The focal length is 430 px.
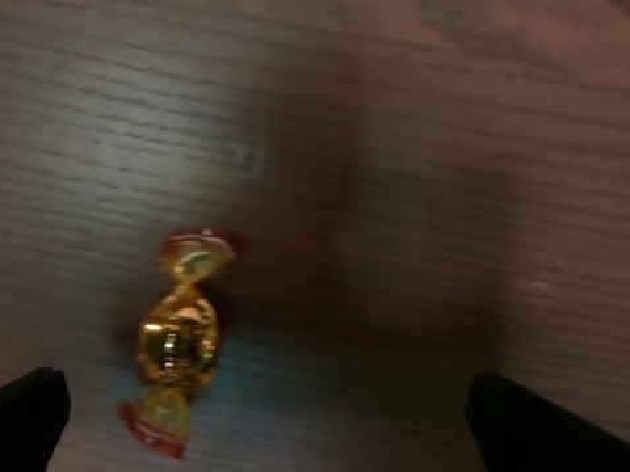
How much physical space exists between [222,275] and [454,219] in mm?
64

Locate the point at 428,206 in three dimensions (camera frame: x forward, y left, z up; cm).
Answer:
(11.7, -2.9, 0.8)

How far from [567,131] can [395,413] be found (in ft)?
0.292

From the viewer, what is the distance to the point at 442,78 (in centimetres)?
11.2

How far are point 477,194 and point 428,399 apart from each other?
59mm

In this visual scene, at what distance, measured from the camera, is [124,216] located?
4.29 inches

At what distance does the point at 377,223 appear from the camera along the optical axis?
116mm

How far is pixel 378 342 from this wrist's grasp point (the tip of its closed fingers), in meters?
0.036

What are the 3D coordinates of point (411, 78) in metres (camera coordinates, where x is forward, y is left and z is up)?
(0.111, -0.024, 0.040)

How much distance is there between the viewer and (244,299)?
11.6 cm

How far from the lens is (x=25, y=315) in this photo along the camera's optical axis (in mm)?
110

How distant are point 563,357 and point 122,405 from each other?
4.96 inches

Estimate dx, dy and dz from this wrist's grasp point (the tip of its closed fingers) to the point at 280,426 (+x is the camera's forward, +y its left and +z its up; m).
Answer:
(0.024, 0.000, -0.024)

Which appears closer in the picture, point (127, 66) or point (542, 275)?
point (127, 66)

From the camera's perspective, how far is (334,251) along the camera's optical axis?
0.116m

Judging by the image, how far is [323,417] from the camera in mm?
124

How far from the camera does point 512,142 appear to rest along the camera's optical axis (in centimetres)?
11.6

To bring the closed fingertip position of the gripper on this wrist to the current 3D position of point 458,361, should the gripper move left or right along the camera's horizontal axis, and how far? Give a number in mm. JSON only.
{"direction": "right", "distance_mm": 50}

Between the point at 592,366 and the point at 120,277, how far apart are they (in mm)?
135

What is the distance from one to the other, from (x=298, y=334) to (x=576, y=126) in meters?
0.091

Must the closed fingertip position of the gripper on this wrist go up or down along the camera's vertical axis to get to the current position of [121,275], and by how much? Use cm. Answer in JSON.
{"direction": "up", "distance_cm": 2.1}

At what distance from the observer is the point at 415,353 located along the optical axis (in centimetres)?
12.3

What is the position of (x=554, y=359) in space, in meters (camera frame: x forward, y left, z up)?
(0.128, -0.067, -0.035)
